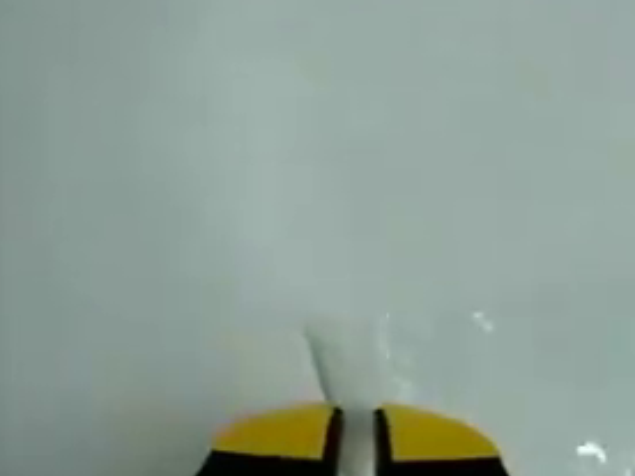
Am I right that the spot at pixel (5, 300) is closer to the camera than the spot at pixel (378, 157), or not?
Yes.
How far from the camera would you say the spot at pixel (83, 129) is?
~14 cm.
distance camera the spot at pixel (164, 355)
~12 cm.
